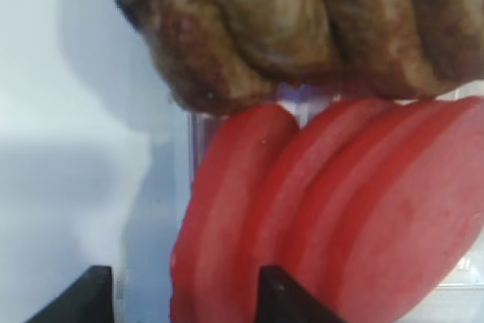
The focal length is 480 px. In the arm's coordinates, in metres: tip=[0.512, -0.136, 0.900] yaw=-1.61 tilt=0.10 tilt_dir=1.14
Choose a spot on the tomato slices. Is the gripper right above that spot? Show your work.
Tomato slices: pixel (340, 233)
Spot straight below the gripper: (184, 301)
Error right in the image ~ 0.041 m
Error up in the image ~ 0.014 m
Image right, in the arm's axes = (cos(yaw), sin(yaw)) = (cos(-1.61), sin(-1.61)) = (-0.039, -0.999)
Image up, in the arm's axes = (-sin(yaw), cos(yaw)) = (0.999, -0.039)
Move = error right * image right + error up * image up = 0.041 * (-0.039, -0.999) + 0.014 * (0.999, -0.039) = (0.012, -0.042) m
Target = tip + move = (0.512, -0.136) + (0.012, -0.042) = (0.524, -0.178) m
Length of the move = sqrt(0.012**2 + (-0.042)**2) = 0.044 m
Lined up (within 0.02 m)? 0.044 >= 0.02, so no
